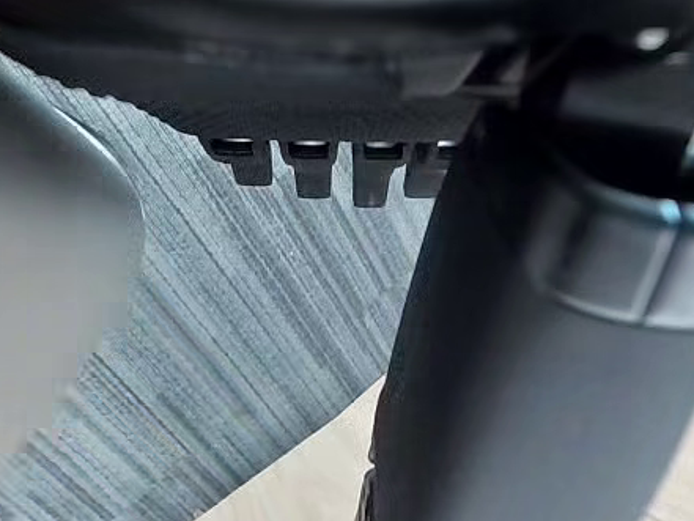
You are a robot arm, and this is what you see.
How far is pixel (101, 502) from me, looking through this camera?
=> 0.607 metres
What depth does the camera see pixel (70, 402) at?
=> 0.570 metres
At what distance from the camera does pixel (398, 472) appear?
=> 0.065 metres
